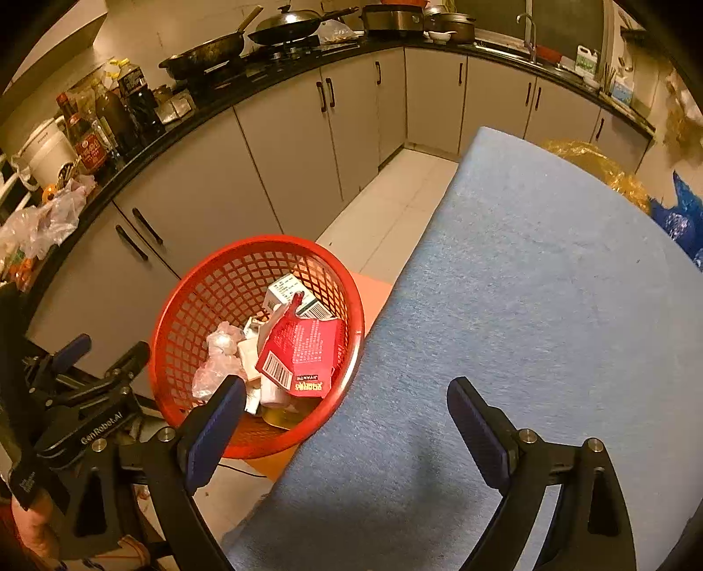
1. 9 cm: is the point at (516, 331) farther than that from the camera? Return JSON.
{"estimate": true}
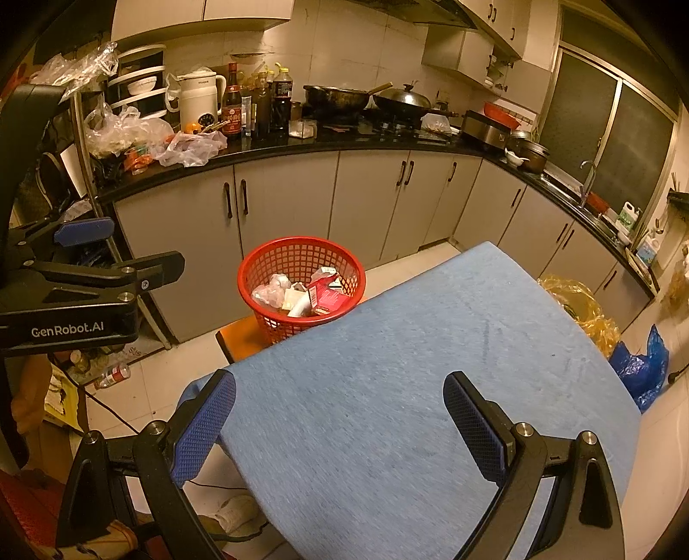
2. 39 cm: is the point at (242, 399) farther than that from the camera? Return JSON.
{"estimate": false}
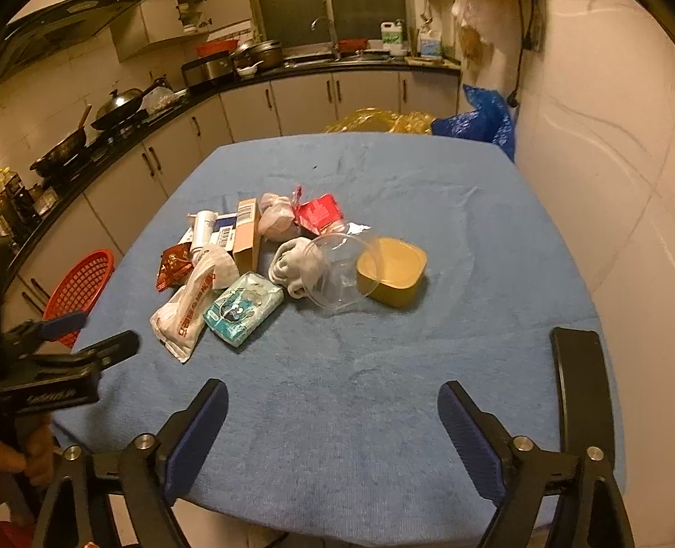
3. 70 cm: is the point at (206, 269) farther than that from the camera? Return JSON.
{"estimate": false}
